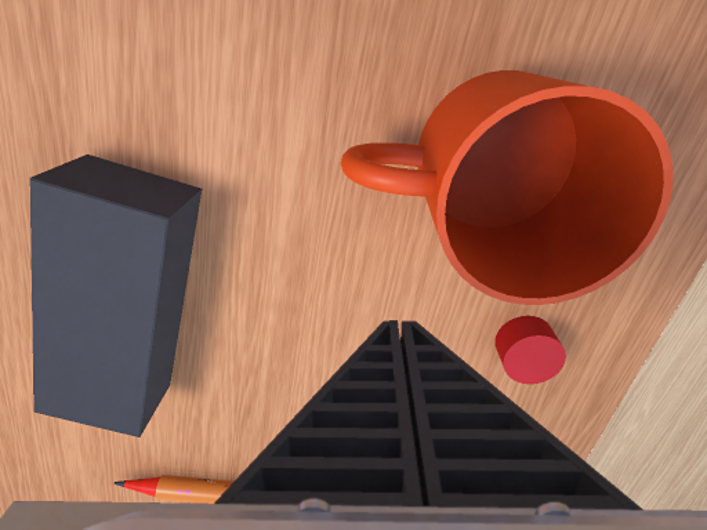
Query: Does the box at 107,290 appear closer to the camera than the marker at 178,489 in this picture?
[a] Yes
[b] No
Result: [a] Yes
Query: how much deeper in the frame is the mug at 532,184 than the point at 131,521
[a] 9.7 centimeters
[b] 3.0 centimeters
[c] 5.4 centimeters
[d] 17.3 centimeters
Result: [d] 17.3 centimeters
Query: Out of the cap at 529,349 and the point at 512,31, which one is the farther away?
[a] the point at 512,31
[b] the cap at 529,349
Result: [b] the cap at 529,349
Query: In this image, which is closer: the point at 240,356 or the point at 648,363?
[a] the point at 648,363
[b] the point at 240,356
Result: [b] the point at 240,356
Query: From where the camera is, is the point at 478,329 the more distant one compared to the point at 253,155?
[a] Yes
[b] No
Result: [a] Yes
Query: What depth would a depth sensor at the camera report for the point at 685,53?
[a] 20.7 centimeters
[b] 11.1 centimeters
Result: [a] 20.7 centimeters
